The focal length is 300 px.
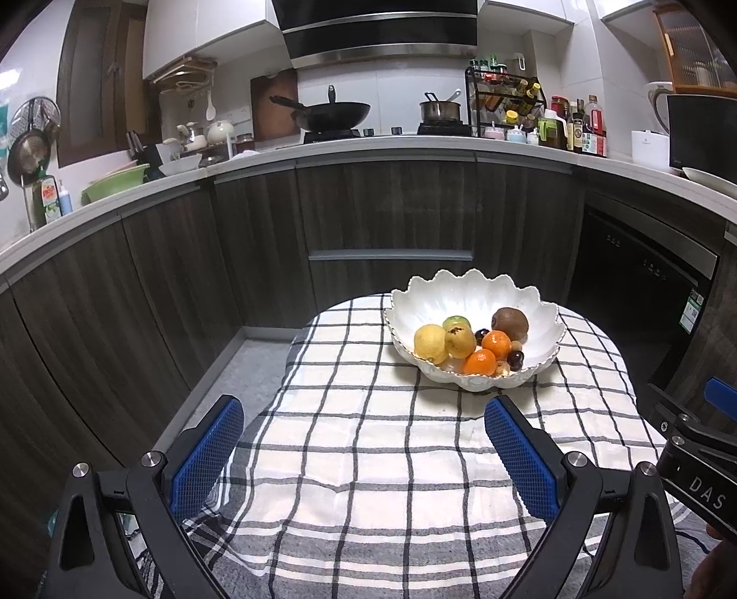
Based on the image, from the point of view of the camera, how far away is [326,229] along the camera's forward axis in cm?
101.2

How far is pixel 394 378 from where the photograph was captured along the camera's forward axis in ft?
1.357

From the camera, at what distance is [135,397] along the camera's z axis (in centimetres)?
63.6

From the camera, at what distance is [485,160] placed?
81.2 cm

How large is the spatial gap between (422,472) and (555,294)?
1001 millimetres

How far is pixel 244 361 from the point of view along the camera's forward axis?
1.201 meters

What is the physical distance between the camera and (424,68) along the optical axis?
43.31 inches

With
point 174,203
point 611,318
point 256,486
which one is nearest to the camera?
point 256,486

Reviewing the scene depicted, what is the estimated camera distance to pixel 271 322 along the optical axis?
125.3 centimetres

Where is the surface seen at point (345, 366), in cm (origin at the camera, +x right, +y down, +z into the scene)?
(-3.5, 10.2, 44.0)

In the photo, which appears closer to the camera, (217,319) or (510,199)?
(510,199)

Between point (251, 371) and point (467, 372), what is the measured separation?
101.4 cm

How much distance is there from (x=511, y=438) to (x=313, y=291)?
1095 mm

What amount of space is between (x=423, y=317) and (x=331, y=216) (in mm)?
612

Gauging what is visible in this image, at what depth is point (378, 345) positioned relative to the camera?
484 millimetres

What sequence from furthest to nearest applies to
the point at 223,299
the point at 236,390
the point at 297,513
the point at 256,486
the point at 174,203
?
the point at 223,299 > the point at 236,390 > the point at 174,203 > the point at 256,486 > the point at 297,513

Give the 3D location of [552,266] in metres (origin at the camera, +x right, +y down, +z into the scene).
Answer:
(0.680, -0.130, 0.936)

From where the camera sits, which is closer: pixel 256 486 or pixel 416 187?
pixel 256 486

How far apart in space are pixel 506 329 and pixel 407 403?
7.79 inches

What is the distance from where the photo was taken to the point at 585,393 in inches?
13.12

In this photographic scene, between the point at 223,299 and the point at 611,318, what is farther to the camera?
the point at 223,299

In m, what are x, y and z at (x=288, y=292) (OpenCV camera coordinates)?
(-0.324, -0.029, 1.163)

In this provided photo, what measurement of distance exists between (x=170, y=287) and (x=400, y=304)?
0.789m
